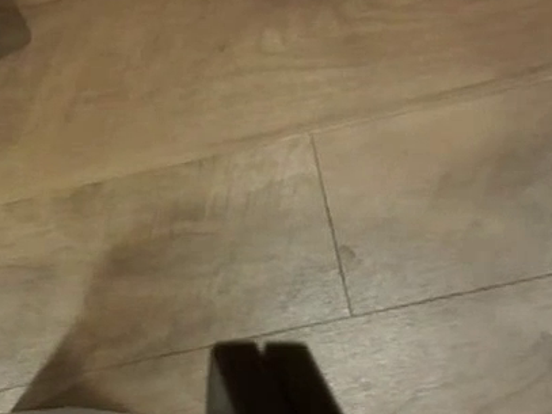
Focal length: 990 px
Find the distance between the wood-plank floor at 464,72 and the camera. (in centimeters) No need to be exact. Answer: 86
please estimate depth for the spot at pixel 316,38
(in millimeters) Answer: 858
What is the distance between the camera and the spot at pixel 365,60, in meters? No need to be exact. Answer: 0.86
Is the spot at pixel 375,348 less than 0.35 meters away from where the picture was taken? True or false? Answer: False
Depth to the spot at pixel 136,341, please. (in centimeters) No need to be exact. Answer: 82
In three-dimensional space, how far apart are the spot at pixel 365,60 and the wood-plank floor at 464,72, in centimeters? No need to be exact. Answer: 8
